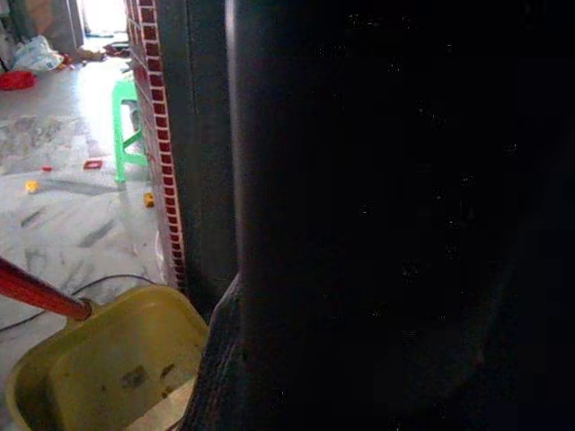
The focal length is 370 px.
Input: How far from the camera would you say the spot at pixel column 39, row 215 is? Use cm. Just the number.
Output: 127.9
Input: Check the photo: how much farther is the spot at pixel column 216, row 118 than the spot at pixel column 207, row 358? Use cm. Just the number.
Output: 42.2
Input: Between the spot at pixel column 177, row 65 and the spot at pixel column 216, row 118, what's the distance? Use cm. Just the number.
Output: 8.0
